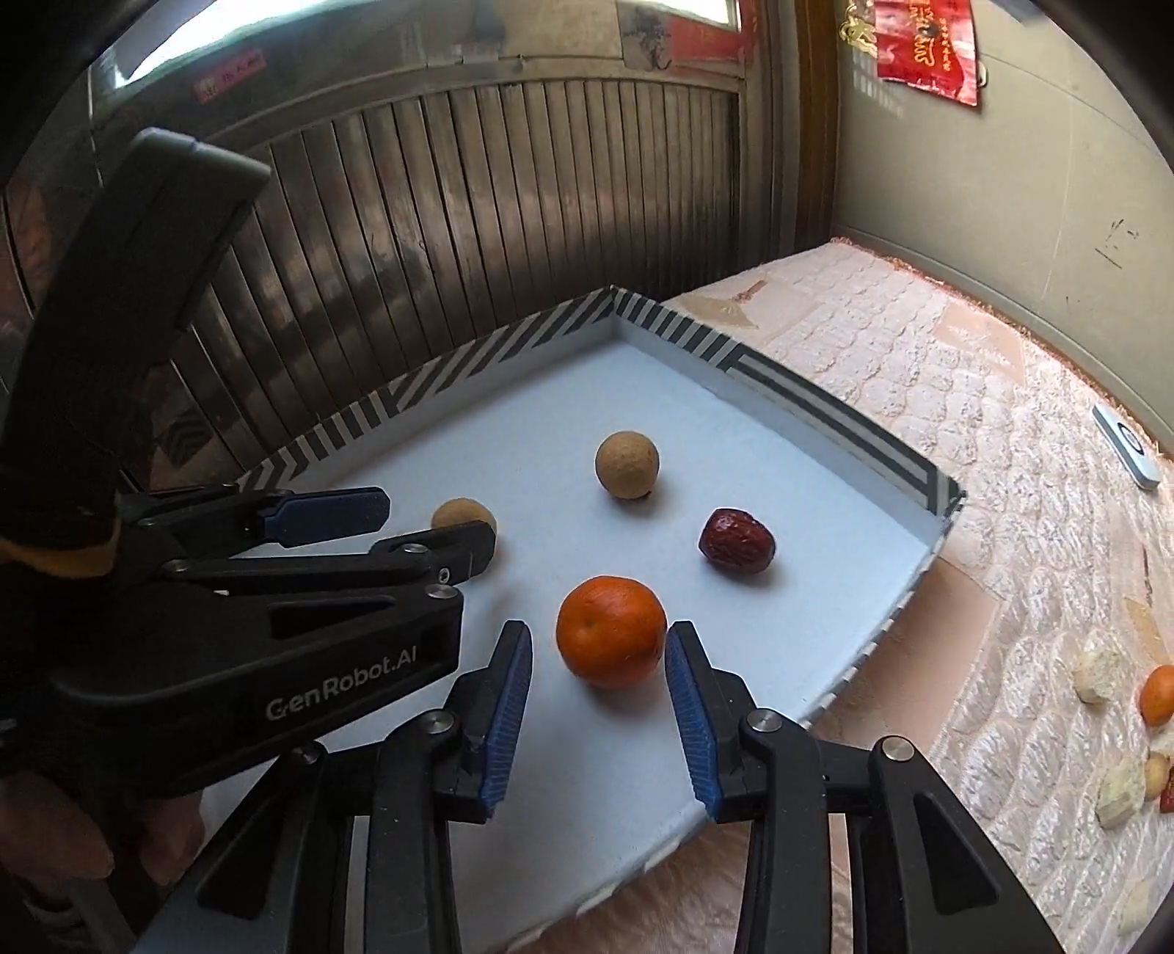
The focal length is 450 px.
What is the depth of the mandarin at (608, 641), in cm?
13.0
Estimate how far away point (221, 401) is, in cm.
22.1
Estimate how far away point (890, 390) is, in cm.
23.0
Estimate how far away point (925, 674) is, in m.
0.126
